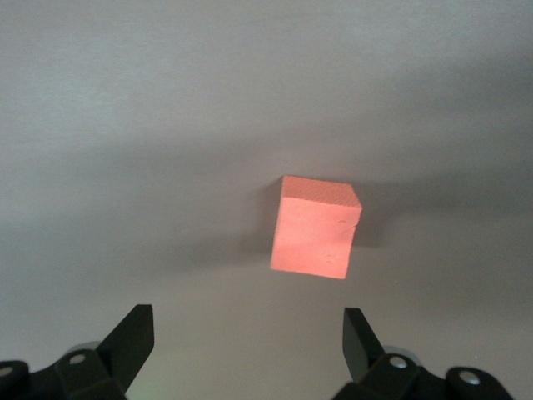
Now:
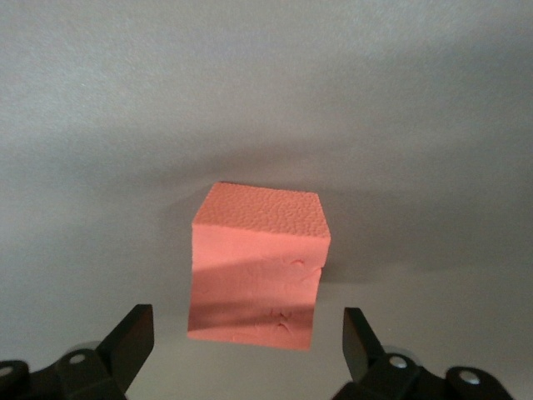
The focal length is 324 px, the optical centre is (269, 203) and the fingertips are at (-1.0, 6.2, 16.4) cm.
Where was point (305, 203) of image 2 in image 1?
[343, 189]
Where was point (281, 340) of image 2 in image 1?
[328, 271]
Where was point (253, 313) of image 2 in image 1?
[312, 253]
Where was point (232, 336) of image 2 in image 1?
[298, 267]
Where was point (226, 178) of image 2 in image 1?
[291, 173]
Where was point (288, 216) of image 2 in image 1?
[335, 195]
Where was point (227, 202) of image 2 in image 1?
[297, 186]
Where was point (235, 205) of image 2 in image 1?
[302, 188]
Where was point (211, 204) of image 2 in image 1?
[288, 187]
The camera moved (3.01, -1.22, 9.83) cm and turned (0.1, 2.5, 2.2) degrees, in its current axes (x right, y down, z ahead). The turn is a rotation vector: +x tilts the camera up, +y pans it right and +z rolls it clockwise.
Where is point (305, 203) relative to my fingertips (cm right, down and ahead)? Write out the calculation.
In image 1: (343, 189)
Lens distortion: small
Without the rotation = (343, 189) rotated by (-0.1, -2.5, -2.2) degrees = (328, 187)
Disparity in x = 328 - 305 = 23 px
Pixels from centre = 328 - 269 = 59 px
Depth = (focal length · move right - pixels from centre · move ahead) / disparity = (324 · 3.01 - 59 · 9.83) / 23 = (975.24 - 579.97) / 23 = 395.27 / 23 = 17.2 cm
Right of the camera = (x - centre x) · depth / focal length = (305 - 269) · 17.2 / 324 = 1.9 cm
Down from the camera = (y - centre y) · depth / focal length = (203 - 203) · 17.2 / 324 = 0.0 cm
Offset = (right, down, depth) - fingertips = (1.9, 0.0, 17.2) - (-1.0, 6.2, 16.4) = (2.9, -6.2, 0.8) cm
Would closing now pinch that exact spot? no
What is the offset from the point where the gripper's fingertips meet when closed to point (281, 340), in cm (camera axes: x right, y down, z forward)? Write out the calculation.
In image 1: (328, 271)
Lens distortion: small
Without the rotation = (328, 271) rotated by (-0.1, -2.5, -2.2) degrees = (316, 269)
Disparity in y = 269 - 340 = -71 px
Pixels from centre = 269 - 203 = 66 px
Depth = (focal length · move down - pixels from centre · move ahead) / disparity = (324 · (-1.22) - 66 · 9.83) / (-71) = (-395.28 - 648.78) / (-71) = -1044.06 / (-71) = 14.7 cm
Right of the camera = (x - centre x) · depth / focal length = (281 - 269) · 14.7 / 324 = 0.5 cm
Down from the camera = (y - centre y) · depth / focal length = (340 - 203) · 14.7 / 324 = 6.2 cm
Offset = (right, down, depth) - fingertips = (0.5, 6.2, 14.7) - (-1.0, 6.2, 16.4) = (1.5, 0.0, -1.7) cm
Would closing now pinch that exact spot? yes
